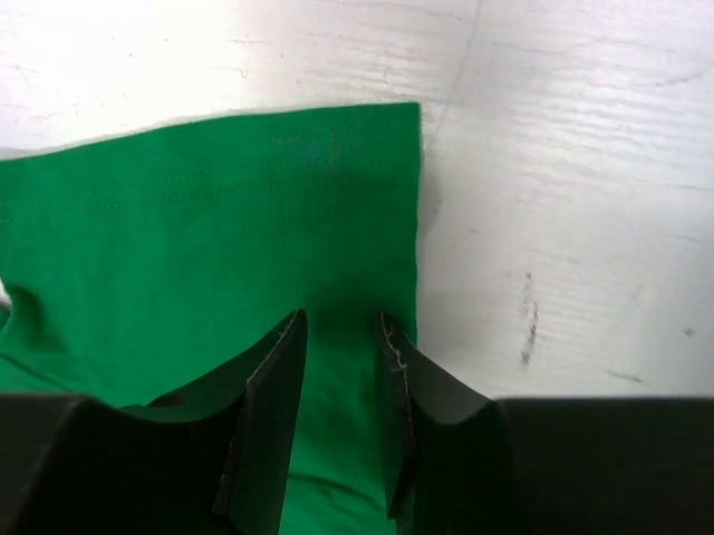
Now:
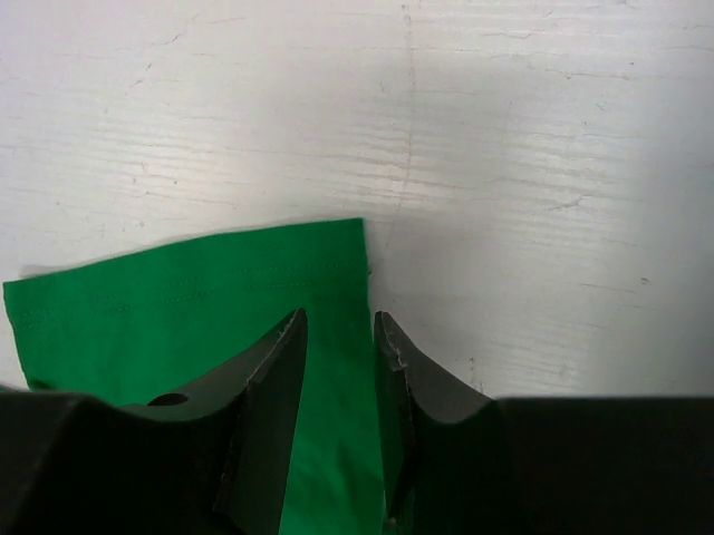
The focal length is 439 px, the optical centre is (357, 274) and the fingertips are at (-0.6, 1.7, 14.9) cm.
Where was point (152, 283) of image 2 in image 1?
[145, 175]
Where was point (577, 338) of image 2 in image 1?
[662, 253]
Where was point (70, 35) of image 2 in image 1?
out of view
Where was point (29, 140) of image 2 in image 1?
out of view
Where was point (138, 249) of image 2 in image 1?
[129, 132]
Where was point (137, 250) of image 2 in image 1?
[128, 133]
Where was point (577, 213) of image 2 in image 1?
[695, 90]
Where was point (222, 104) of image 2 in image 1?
out of view
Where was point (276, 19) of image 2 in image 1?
out of view
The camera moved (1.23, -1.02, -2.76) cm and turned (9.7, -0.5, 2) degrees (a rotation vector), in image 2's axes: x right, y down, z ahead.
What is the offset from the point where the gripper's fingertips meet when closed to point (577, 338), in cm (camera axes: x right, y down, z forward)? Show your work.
In image 1: (662, 253)
Lens distortion: small
Without the rotation = (662, 253) rotated by (-9.7, 0.5, -2) degrees = (669, 317)
Shift in x = 669 - 577 = 92 px
Pixels from centre = 669 - 357 = 312 px
Depth = (focal length · move right - pixels from centre · move ahead) / shift = (439 · 1.23 - 312 · (-2.76)) / 92 = (539.97 - (-861.12)) / 92 = 1401.09 / 92 = 15.2 cm
Right of the camera = (x - centre x) · depth / focal length = (577 - 357) · 15.2 / 439 = 7.6 cm
Down from the camera = (y - centre y) · depth / focal length = (338 - 274) · 15.2 / 439 = 2.2 cm
From the fingertips = (right, down, depth) - fingertips = (7.6, 2.2, 15.2) - (-0.6, 1.7, 14.9) = (8.2, 0.5, 0.3) cm
Would closing now pinch that exact spot? no
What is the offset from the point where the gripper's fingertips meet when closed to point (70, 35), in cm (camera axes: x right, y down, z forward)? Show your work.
In image 1: out of view, so can't triangulate
Depth ≈ 16.6 cm
Right of the camera ≈ -11.0 cm
Down from the camera ≈ -9.2 cm
From the fingertips = (right, down, depth) - fingertips = (-11.0, -9.2, 16.6) - (-0.6, 1.7, 14.9) = (-10.4, -10.9, 1.7) cm
Would closing now pinch that exact spot? no
